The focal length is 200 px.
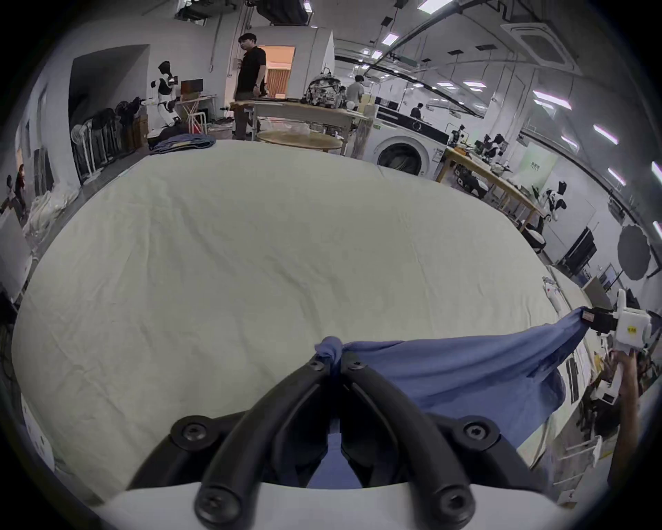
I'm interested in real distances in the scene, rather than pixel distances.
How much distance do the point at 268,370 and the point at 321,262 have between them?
0.186 meters

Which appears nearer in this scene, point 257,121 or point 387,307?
point 387,307

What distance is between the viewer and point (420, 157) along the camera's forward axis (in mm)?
1234

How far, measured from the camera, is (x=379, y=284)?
324 mm

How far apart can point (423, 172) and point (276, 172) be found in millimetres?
1279

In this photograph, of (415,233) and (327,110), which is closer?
(415,233)

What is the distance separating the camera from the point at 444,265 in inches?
15.86

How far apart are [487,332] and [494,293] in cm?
14.6

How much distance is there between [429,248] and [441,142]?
4.069 feet

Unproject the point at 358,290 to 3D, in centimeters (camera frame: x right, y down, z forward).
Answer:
(4.3, 3.9, 30.4)

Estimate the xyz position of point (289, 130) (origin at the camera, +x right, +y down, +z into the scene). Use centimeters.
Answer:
(-37.8, -122.0, 147.4)

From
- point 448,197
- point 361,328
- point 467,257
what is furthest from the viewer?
point 448,197

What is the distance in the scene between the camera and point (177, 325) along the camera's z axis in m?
0.193

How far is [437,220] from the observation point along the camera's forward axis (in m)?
0.554

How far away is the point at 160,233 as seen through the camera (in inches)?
10.69

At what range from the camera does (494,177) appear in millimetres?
1244

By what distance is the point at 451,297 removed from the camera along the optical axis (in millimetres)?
342

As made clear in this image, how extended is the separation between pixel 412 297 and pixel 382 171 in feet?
2.130

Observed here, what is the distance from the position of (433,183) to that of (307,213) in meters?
0.800

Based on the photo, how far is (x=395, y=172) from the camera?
81.9 cm

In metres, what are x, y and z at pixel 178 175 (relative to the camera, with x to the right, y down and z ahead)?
(-0.439, -0.258, 0.410)

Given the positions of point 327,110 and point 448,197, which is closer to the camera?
point 448,197

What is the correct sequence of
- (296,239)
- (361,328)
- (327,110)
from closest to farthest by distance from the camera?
(361,328) → (296,239) → (327,110)
